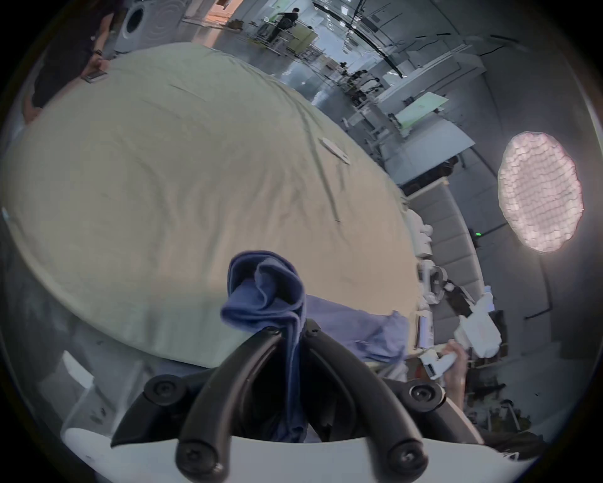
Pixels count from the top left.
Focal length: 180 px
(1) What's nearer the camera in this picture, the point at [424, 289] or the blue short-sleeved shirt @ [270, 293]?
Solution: The blue short-sleeved shirt @ [270, 293], by the look of it.
